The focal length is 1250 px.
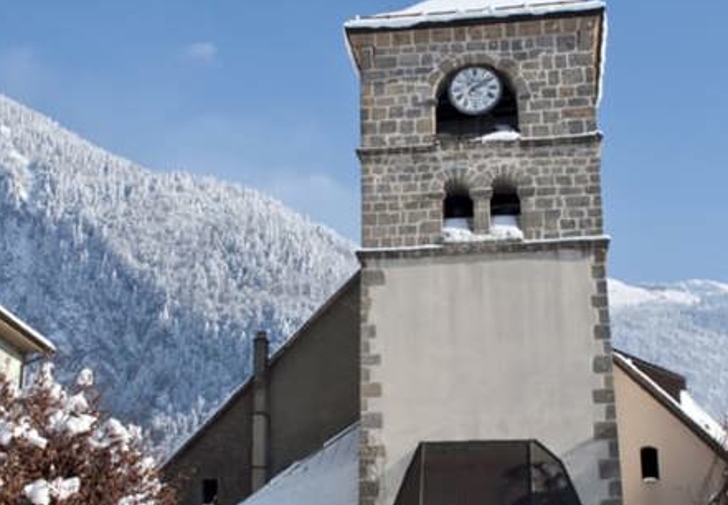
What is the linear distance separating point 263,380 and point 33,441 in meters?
19.3

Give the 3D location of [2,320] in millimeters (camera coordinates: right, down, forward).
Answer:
(-8137, 1542, 27957)

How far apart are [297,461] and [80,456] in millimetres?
17657

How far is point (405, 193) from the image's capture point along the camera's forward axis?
27.1 meters

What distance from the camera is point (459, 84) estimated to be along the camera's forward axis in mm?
28044

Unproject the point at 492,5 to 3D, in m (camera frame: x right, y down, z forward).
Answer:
(2.89, -5.54, 28.37)

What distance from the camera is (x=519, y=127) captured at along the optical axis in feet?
89.5

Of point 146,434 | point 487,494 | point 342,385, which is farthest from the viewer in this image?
point 342,385

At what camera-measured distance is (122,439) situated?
11714 mm

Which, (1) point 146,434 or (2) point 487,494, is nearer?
(1) point 146,434

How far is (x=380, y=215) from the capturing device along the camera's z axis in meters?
26.9

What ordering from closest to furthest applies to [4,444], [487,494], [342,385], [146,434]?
[4,444] → [146,434] → [487,494] → [342,385]

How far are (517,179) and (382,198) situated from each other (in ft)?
9.60

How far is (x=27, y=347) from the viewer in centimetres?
3017

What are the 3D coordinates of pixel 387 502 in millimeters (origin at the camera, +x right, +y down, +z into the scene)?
(461, 5000, 24838)

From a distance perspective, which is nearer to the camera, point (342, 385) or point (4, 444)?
point (4, 444)

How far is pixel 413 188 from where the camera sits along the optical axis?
27.0 meters

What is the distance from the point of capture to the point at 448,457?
24873 millimetres

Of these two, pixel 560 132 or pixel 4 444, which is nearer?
pixel 4 444

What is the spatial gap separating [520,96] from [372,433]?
8050 mm

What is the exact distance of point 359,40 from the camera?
28.3 meters

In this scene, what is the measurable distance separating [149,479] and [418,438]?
13324mm

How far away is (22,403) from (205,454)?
19.1 metres
